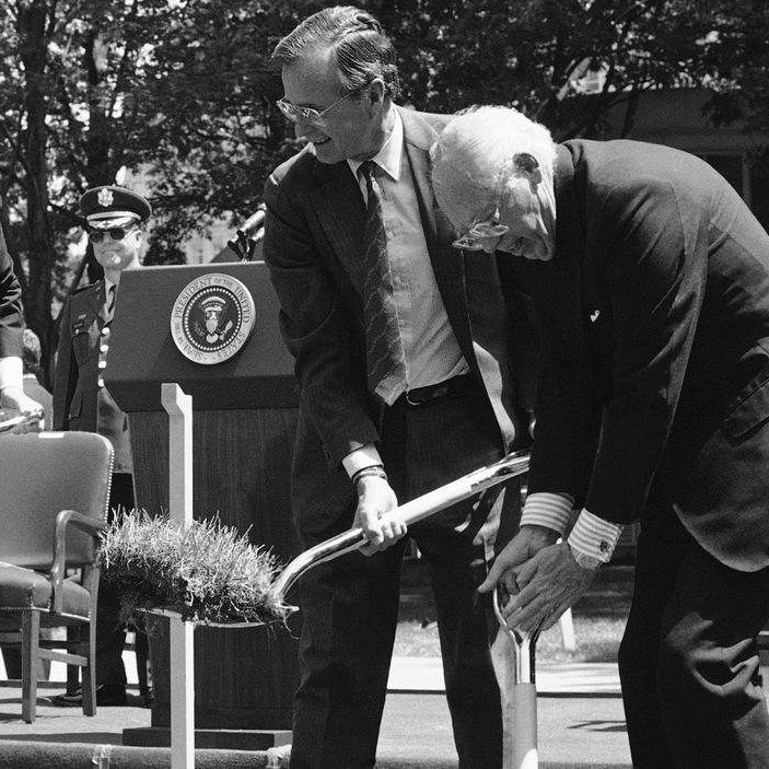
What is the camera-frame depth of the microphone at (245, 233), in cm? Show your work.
Edges: (265, 204), (228, 247)
Physical size across the line of sight ~ 18.6 cm
Size in the image = sqrt((265 - 228)**2 + (247 - 204)**2) = 57 px
Focal length ~ 1650 px
Distance from the camera = focal length * physical size / size in the image = 1650 * 18.6 / 57 = 538.4 cm
